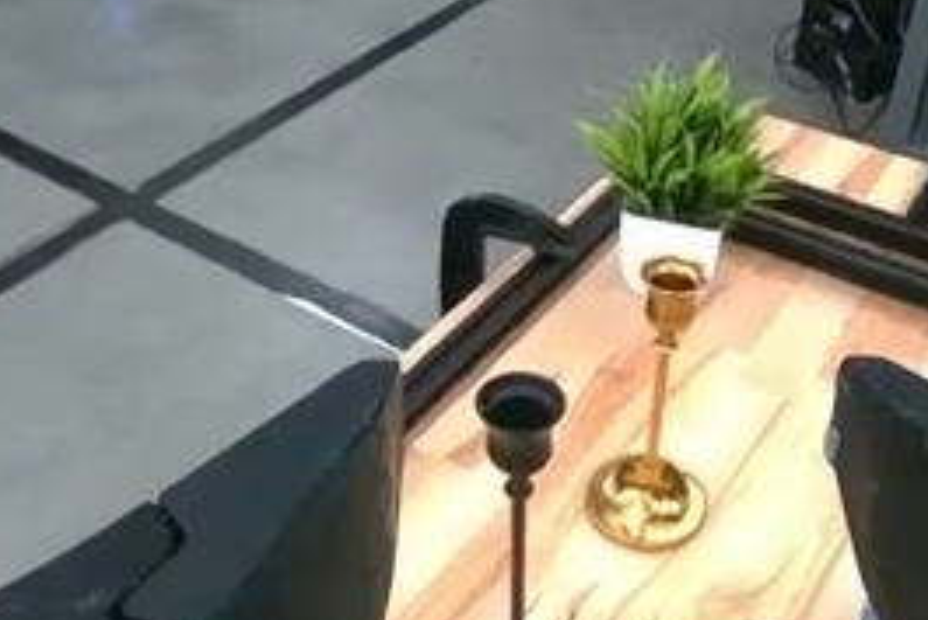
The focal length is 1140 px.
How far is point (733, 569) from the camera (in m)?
0.626
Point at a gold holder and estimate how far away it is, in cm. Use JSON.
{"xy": [642, 492], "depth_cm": 65.6}
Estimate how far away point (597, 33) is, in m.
3.358
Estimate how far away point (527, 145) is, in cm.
278.8
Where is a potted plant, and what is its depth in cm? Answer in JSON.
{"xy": [674, 141], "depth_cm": 74.8}
